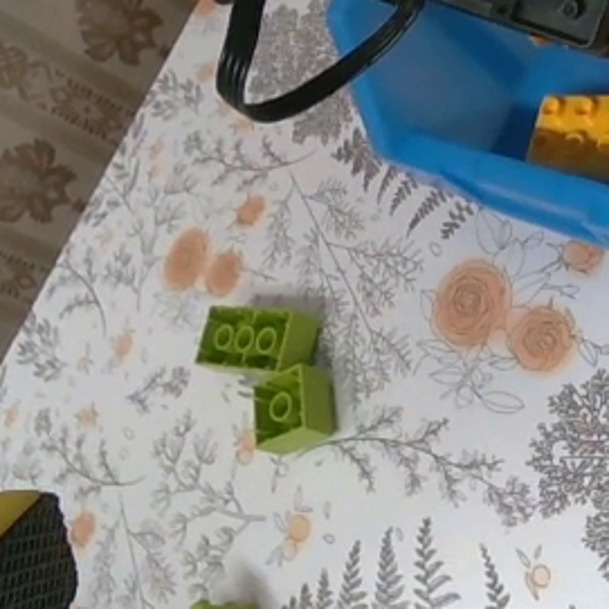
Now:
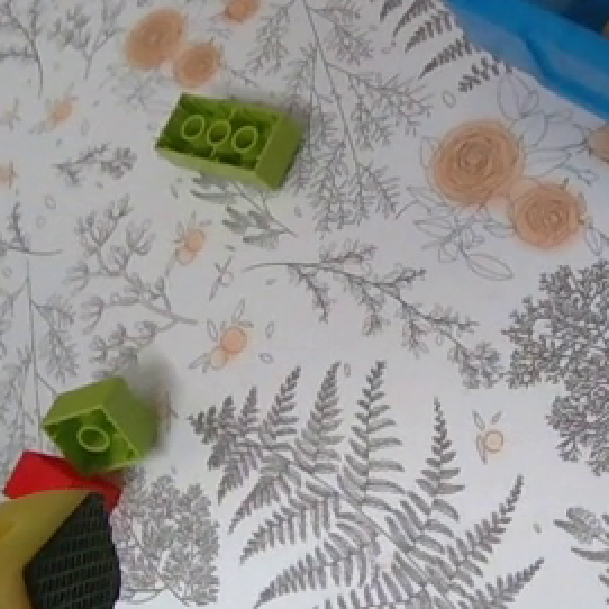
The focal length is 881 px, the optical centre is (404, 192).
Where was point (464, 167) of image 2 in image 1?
[461, 310]
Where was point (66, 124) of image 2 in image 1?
[129, 357]
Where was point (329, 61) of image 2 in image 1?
[329, 241]
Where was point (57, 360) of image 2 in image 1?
[157, 582]
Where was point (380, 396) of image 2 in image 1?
[433, 553]
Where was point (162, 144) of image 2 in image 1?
[202, 359]
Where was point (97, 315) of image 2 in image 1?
[183, 531]
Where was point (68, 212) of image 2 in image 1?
[144, 438]
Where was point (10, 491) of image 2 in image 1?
out of view
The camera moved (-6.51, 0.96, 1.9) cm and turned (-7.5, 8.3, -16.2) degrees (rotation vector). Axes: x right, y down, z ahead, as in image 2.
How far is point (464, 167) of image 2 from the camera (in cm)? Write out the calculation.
Same point in image 1: (461, 310)
Lens distortion: small
Corrected for the turn = (461, 310) rotated by (7.5, -8.3, 16.2) degrees = (316, 189)
Shift in x = 316 - 464 = -148 px
Pixels from centre = 316 - 404 = -88 px
Depth = (focal length × move right - pixels from centre × move ahead) / shift = (881 × (-6.51) - (-88) × 1.9) / (-148) = (-5735.31 - (-167.2)) / (-148) = -5568.11 / (-148) = 37.6 cm
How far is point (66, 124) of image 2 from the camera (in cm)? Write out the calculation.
Same point in image 1: (129, 357)
Lens distortion: small
Corrected for the turn = (129, 357) rotated by (7.5, -8.3, 16.2) degrees = (-35, 142)
Shift in x = -35 - 66 = -101 px
Pixels from centre = -35 - 404 = -439 px
Depth = (focal length × move right - pixels from centre × move ahead) / shift = (881 × (-6.51) - (-439) × 1.9) / (-101) = (-5735.31 - (-834.1)) / (-101) = -4901.21 / (-101) = 48.5 cm
